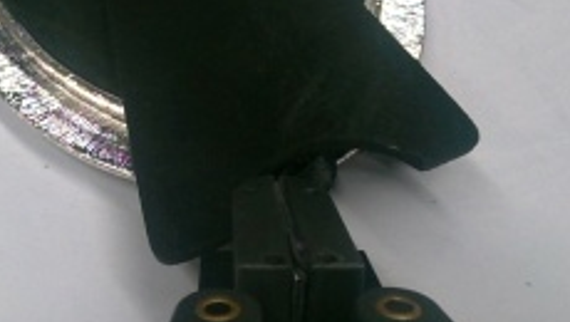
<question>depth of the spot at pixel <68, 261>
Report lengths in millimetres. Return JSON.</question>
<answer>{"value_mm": 108}</answer>
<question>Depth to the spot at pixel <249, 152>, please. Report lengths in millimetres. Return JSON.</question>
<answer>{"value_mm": 103}</answer>
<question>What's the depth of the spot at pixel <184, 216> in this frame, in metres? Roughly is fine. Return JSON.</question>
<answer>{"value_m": 0.09}</answer>
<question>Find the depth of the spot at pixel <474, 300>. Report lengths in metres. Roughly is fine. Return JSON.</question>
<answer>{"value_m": 0.12}</answer>
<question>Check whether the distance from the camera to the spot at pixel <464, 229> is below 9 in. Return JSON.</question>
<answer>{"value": true}</answer>
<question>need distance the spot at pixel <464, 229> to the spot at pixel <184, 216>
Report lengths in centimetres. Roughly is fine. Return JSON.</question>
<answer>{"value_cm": 6}</answer>
